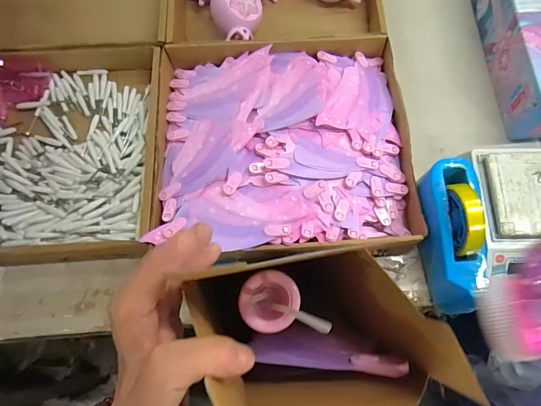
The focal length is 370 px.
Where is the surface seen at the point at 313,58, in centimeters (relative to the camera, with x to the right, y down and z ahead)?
(7.6, -25.0, 64.3)

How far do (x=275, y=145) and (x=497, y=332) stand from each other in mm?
453

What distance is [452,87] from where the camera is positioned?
0.643 metres

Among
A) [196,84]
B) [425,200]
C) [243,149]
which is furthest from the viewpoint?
[196,84]

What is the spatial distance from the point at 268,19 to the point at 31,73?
0.430 metres

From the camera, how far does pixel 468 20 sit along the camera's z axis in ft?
2.272

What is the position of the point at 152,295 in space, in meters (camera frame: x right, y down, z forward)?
(-0.051, 0.040, 0.169)

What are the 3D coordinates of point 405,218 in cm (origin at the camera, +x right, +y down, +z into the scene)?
(21.5, 2.5, 57.7)

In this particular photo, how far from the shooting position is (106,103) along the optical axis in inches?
26.69

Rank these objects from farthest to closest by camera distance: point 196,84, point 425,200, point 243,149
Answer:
point 196,84
point 243,149
point 425,200

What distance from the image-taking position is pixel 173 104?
642 millimetres

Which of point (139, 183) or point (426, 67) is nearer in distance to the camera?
point (139, 183)

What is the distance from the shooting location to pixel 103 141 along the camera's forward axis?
0.650 metres

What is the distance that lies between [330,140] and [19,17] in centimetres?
64.5

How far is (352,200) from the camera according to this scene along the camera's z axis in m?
0.549

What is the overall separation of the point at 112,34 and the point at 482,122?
2.447 feet

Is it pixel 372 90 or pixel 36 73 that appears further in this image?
pixel 36 73

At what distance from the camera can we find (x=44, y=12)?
771 mm

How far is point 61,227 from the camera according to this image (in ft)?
1.898

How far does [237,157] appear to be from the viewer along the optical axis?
1.859ft

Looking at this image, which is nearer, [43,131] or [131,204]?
[131,204]

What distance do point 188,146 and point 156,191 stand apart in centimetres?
8.6

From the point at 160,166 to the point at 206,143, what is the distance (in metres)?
0.079
